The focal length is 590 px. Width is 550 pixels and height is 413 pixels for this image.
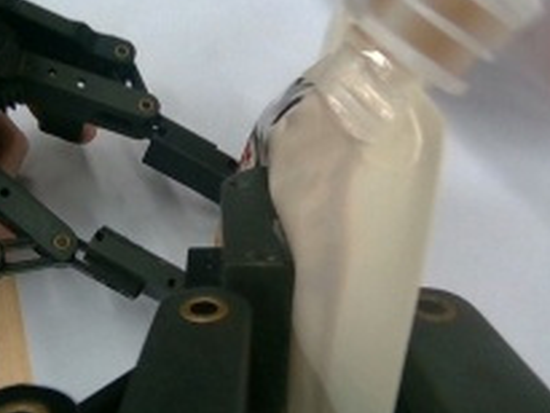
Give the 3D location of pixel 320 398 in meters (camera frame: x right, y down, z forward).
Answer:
(0.005, 0.023, 0.071)

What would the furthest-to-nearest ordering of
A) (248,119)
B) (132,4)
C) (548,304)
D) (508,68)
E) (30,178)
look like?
(132,4) > (30,178) > (248,119) > (508,68) > (548,304)

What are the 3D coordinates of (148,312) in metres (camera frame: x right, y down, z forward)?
(-0.048, 0.040, 0.222)

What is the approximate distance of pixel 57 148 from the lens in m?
0.284

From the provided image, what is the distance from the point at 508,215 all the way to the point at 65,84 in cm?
15.5

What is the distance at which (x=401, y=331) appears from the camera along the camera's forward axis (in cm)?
6.9

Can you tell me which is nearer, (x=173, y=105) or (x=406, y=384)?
(x=406, y=384)

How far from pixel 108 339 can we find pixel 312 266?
16.5 cm

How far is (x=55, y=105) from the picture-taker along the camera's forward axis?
7.95 inches

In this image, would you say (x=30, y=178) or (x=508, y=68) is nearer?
(x=508, y=68)

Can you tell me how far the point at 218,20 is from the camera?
299mm

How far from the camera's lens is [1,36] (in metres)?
0.187

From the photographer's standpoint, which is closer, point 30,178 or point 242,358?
point 242,358

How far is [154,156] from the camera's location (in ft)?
0.680

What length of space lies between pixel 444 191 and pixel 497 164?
21 mm

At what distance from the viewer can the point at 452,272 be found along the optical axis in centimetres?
19.5

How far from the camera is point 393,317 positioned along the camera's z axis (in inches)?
2.73

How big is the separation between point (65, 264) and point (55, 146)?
12.5cm

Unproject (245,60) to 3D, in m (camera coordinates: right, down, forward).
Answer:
(-0.014, -0.070, 0.276)

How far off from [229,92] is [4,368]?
152mm

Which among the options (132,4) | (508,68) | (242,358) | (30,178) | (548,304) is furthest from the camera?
(132,4)

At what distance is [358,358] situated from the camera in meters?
0.069

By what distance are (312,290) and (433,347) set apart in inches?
0.62
